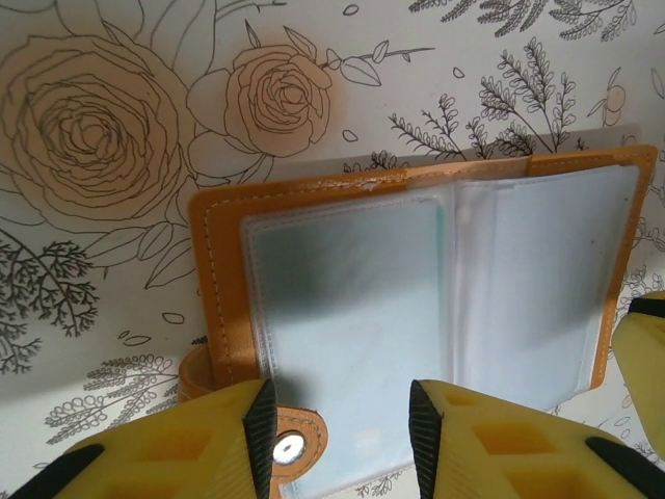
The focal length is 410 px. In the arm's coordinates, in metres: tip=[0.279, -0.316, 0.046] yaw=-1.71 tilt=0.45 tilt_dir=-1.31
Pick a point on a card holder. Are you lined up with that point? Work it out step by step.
Card holder: pixel (470, 285)
Going straight down, the gripper lands at: (311, 354)
Offset right in the image: about 0.051 m
Offset up in the image: about 0.014 m
Image right, in the arm's axes = (cos(yaw), sin(yaw)) = (cos(-1.71), sin(-1.71)) = (-0.139, -0.990)
Image up, in the arm's axes = (-sin(yaw), cos(yaw)) = (0.990, -0.139)
Move = offset right * image right + offset up * image up = 0.051 * (-0.139, -0.990) + 0.014 * (0.990, -0.139) = (0.007, -0.052) m
New position = tip + move = (0.279, -0.316) + (0.007, -0.052) = (0.286, -0.368) m
Length of the move = sqrt(0.007^2 + (-0.052)^2) = 0.052 m
Lined up (within 0.02 m)? 0.052 >= 0.02, so no
